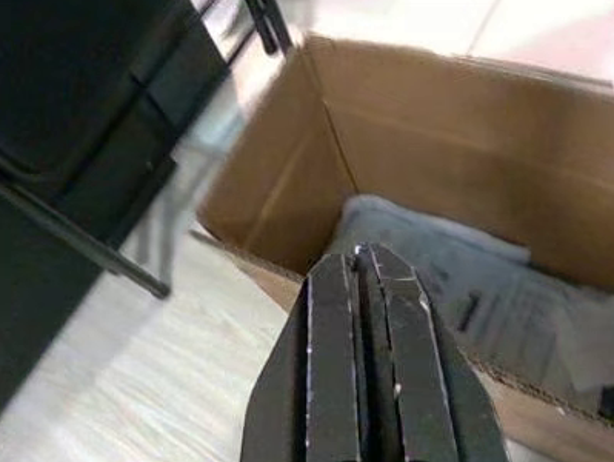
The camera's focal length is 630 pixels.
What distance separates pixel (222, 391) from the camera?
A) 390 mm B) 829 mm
B
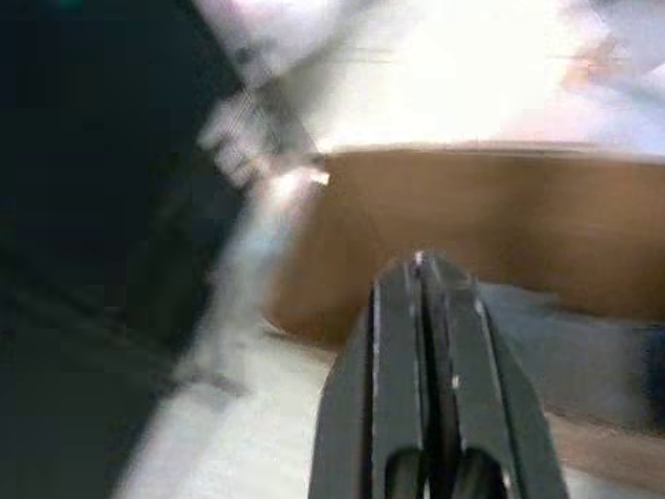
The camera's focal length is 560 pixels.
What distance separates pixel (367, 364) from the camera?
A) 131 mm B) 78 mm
B
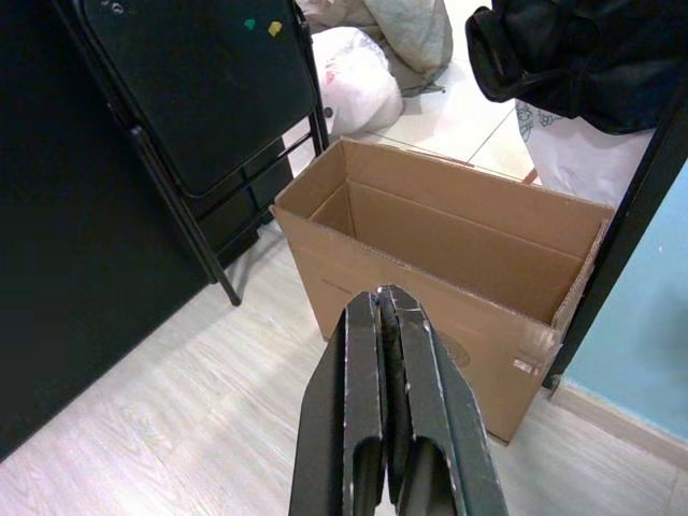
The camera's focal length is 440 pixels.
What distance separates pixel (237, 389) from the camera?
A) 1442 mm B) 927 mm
B
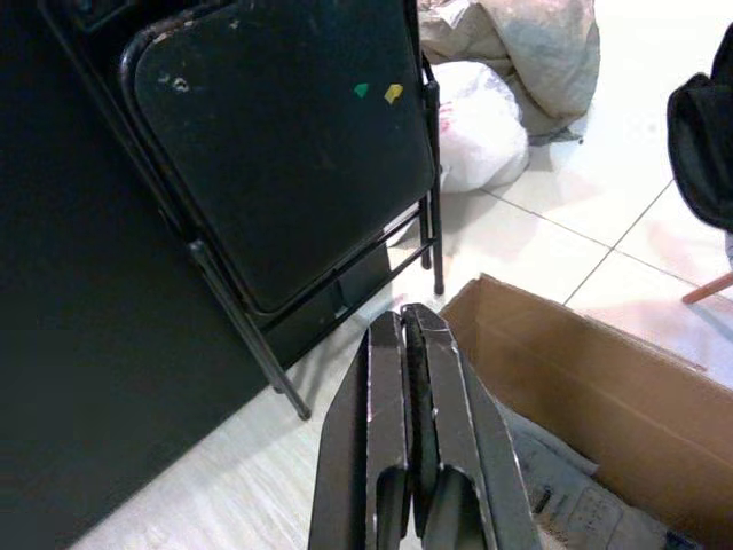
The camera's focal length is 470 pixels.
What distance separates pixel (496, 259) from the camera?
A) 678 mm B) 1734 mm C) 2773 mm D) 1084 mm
D
